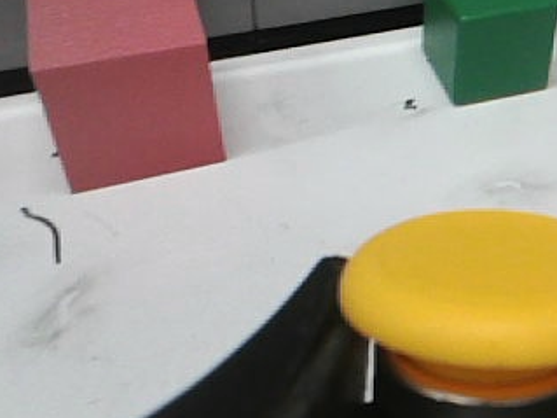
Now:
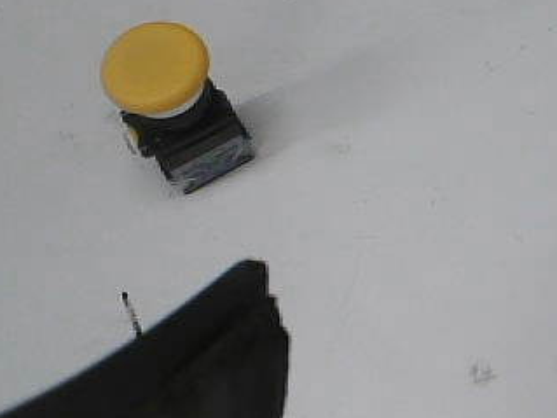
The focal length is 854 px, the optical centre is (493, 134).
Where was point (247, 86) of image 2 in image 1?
out of view
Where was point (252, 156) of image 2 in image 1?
out of view
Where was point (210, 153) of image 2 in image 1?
out of view
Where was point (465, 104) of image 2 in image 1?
out of view
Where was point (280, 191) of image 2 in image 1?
out of view
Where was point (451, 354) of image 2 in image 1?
out of view
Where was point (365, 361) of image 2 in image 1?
out of view
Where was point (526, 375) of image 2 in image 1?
out of view
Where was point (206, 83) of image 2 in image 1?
out of view
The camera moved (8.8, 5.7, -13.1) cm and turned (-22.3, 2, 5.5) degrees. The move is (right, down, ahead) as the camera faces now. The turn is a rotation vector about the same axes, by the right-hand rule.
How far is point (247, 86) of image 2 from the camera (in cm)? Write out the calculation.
In image 1: out of view, so can't triangulate
Estimated depth ≈ 39.5 cm
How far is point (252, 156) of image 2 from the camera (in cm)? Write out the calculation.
In image 1: out of view, so can't triangulate
Estimated depth ≈ 37.6 cm
